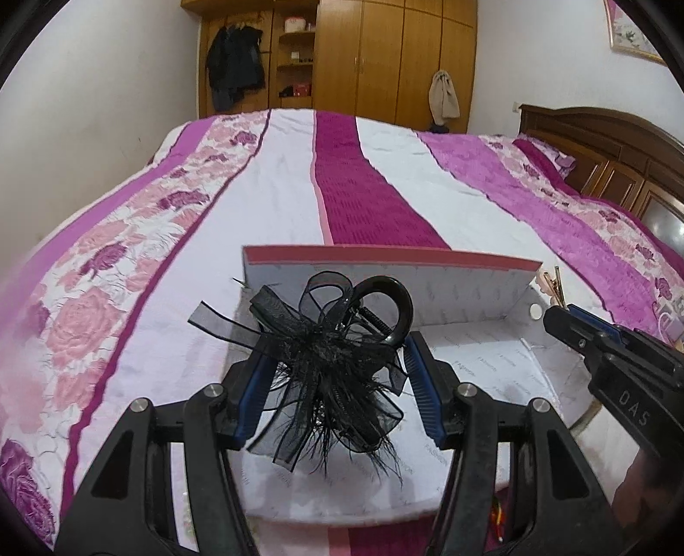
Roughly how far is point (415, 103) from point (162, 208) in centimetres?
244.9

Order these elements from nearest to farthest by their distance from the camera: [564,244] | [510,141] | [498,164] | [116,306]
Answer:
[116,306], [564,244], [498,164], [510,141]

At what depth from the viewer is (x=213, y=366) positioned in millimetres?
182

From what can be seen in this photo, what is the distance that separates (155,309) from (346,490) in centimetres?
23.1

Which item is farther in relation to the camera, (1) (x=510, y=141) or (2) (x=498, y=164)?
(1) (x=510, y=141)

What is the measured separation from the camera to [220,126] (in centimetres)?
88.1

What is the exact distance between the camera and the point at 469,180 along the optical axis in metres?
0.752

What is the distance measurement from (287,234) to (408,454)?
29.6cm

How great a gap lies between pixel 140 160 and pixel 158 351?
221.0cm

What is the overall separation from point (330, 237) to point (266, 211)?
13.0cm

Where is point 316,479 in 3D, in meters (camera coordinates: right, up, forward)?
(-0.015, -0.123, 0.127)

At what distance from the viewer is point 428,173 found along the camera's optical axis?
729mm

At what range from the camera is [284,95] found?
2.175 meters

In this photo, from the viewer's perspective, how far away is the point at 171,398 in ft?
0.502

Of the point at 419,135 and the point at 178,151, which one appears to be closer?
the point at 178,151

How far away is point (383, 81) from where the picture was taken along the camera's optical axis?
189.3cm

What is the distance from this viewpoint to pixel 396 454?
0.143 metres

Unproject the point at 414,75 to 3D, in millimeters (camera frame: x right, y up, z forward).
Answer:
(678, 1860, 1855)

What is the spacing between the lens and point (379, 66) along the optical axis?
180.3 centimetres

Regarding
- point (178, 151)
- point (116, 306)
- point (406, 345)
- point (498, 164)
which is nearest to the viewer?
point (406, 345)

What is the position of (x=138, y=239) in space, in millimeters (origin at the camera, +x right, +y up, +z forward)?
(-295, 54, 300)

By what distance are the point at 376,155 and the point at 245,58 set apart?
238.8cm

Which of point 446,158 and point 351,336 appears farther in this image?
point 446,158
